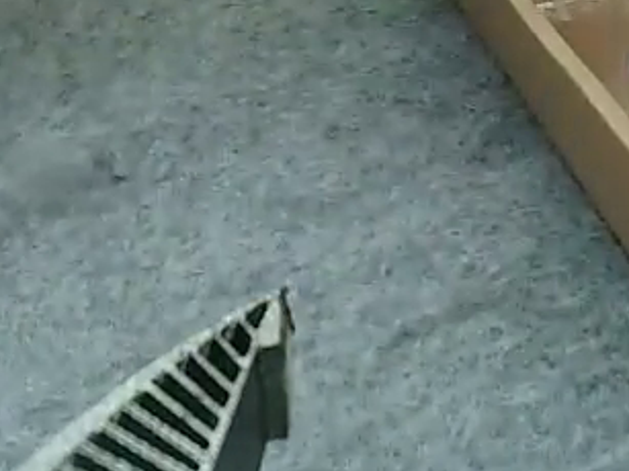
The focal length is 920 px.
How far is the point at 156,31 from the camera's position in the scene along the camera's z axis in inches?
13.69

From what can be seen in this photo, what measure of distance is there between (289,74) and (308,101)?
0.016 m

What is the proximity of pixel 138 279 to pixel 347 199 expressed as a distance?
0.066 metres

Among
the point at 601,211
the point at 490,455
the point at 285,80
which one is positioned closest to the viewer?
the point at 490,455

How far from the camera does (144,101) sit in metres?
0.323

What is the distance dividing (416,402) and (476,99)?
0.105 m

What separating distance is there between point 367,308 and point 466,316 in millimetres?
26

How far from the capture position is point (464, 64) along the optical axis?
0.981 feet

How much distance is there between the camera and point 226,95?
31.5 cm

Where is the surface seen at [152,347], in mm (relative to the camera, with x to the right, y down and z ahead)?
(-45, 31, 257)

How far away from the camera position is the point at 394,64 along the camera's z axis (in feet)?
1.006

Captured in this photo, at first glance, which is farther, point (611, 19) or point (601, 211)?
point (611, 19)

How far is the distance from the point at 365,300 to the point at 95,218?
97 millimetres

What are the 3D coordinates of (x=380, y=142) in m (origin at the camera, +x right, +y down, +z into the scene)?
(0.020, -0.029, 0.285)

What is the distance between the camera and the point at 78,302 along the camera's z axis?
273mm

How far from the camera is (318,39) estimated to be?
0.323 metres

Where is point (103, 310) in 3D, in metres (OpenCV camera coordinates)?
(-0.061, 0.022, 0.269)

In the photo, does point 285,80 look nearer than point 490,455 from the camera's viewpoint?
No

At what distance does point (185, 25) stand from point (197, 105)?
0.047 meters

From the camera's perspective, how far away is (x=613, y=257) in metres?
0.241

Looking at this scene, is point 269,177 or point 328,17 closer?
point 269,177

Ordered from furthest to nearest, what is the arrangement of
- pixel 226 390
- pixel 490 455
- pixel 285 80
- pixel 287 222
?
1. pixel 285 80
2. pixel 287 222
3. pixel 490 455
4. pixel 226 390

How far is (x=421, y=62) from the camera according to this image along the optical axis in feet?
0.996
